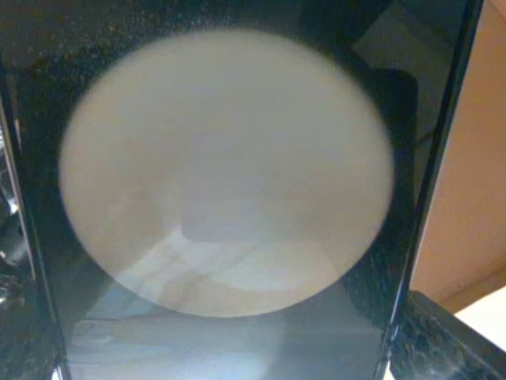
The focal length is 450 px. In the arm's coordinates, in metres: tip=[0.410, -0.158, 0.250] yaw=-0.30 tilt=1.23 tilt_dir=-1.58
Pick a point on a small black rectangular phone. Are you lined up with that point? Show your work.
Small black rectangular phone: pixel (228, 39)
Going straight down, the gripper lands at: (226, 312)
Offset right in the image ≈ 0.032 m
Offset up in the image ≈ 0.026 m
Image right, in the arm's axes = (cos(yaw), sin(yaw)) = (cos(-0.30), sin(-0.30)) = (0.955, -0.296)
Image up, in the arm's axes = (-sin(yaw), cos(yaw)) = (0.296, 0.955)
Move = offset right × image right + offset up × image up = 0.032 × (0.955, -0.296) + 0.026 × (0.296, 0.955) = (0.038, 0.015) m
New position = tip + move = (0.410, -0.158) + (0.038, 0.015) = (0.448, -0.143) m
Distance to move = √(0.038² + 0.015²) = 0.041 m
Lined up (within 0.02 m)? 0.041 ≥ 0.02, so no
